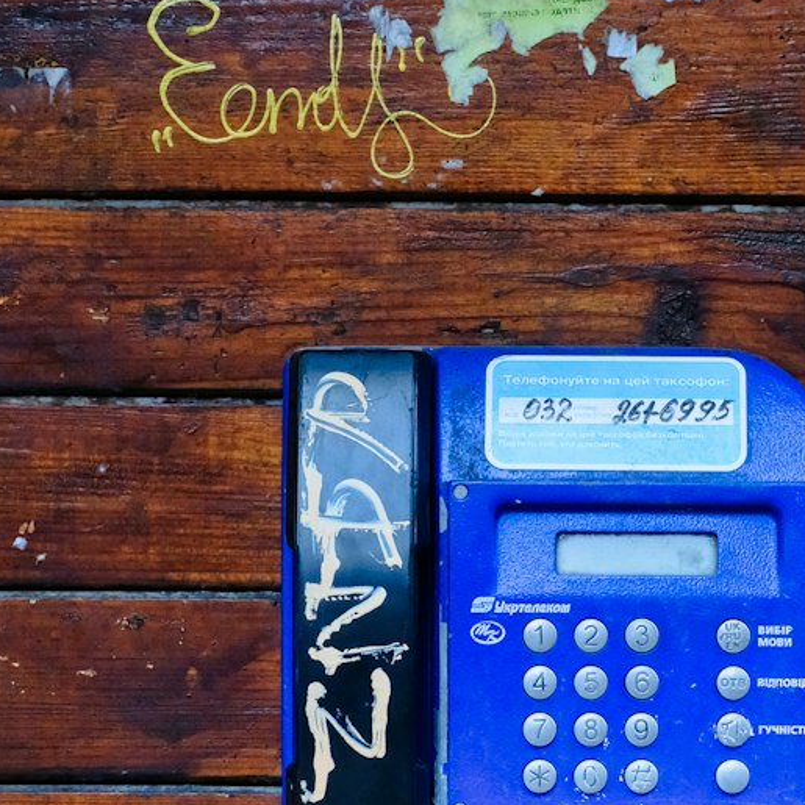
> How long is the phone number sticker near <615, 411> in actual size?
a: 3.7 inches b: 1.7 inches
a
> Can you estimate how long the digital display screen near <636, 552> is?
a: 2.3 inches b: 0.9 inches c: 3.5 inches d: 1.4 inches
a
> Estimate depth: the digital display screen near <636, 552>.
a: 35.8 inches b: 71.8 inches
a
